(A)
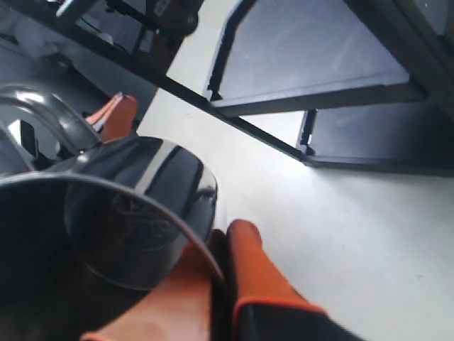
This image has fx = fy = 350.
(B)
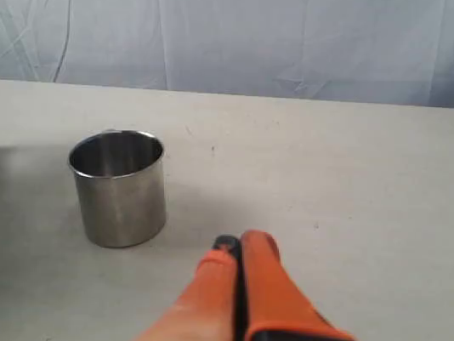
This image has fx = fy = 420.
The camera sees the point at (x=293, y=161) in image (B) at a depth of 530 millimeters.
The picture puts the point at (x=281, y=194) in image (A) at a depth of 491 millimeters.
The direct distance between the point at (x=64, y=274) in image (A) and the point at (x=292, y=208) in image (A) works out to 361 millimeters.
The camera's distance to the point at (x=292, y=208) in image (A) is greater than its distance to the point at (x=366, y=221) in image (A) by 86 millimeters.
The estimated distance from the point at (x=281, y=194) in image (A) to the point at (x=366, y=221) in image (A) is 132 millimeters.
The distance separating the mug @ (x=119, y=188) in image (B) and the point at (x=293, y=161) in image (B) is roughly 244 millimeters.
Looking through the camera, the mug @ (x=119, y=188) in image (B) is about 363 millimeters away.
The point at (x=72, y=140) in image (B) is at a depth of 574 millimeters.
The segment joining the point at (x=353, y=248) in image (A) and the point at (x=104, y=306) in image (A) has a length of 307 millimeters.
